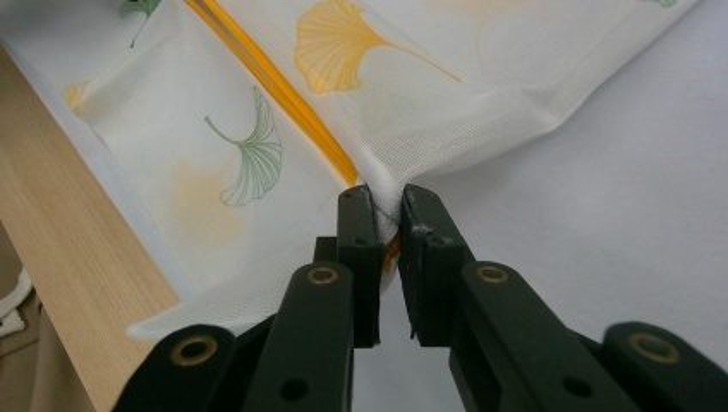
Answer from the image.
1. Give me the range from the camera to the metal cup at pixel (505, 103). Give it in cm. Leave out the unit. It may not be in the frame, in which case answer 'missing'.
missing
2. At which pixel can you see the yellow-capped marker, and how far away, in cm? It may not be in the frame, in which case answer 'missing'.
missing
3. How far back from the lens is the pouch at pixel (447, 95)? Give it in cm. Leave out the unit. It may not be in the frame, in which case answer 'missing'.
14.6
